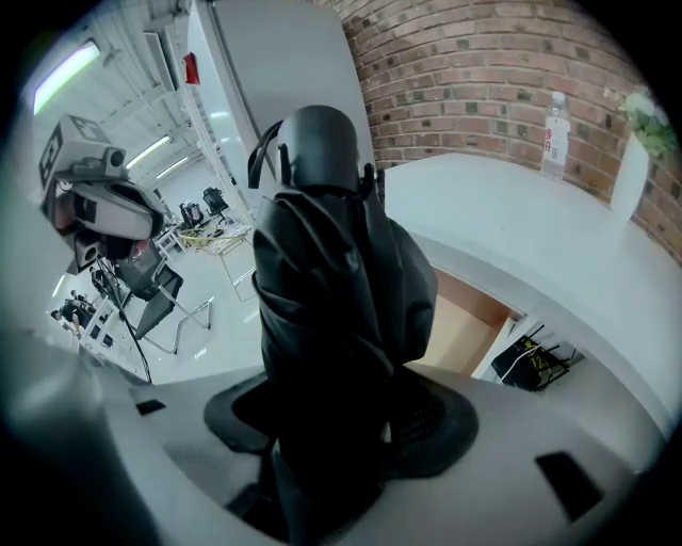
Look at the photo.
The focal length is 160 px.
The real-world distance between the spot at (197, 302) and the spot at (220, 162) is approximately 150.5 centimeters.
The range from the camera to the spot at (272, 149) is 39.6 centimeters.
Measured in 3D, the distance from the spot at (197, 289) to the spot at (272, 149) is 202.6 centimeters.
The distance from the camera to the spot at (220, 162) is 62.4 centimeters.
